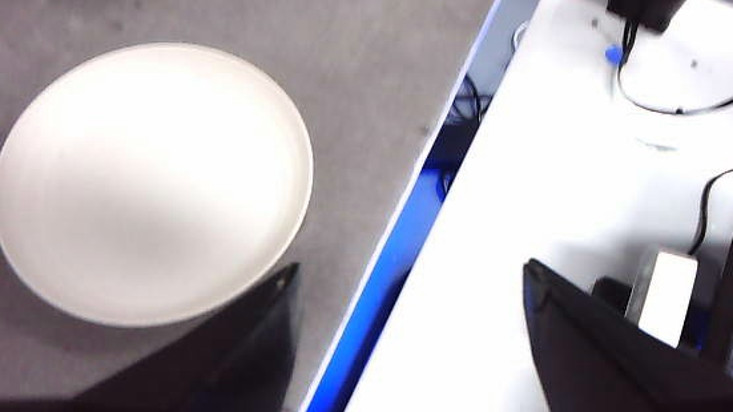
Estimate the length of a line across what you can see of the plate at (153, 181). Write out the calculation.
Real span ≈ 19.9 cm
Edges: (152, 44), (152, 324)
Span in pixels = 324 − 44 = 280 px
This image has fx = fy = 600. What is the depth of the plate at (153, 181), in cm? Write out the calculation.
Depth = focal length × real span / span in pixels = 600 × 19.9 / 280 = 42.6 cm
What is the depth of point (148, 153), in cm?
42.4
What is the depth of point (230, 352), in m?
0.091
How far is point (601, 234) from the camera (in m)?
0.450
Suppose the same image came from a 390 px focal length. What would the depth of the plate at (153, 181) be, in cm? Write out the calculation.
Depth = focal length × real span / span in pixels = 390 × 19.9 / 280 = 27.7 cm
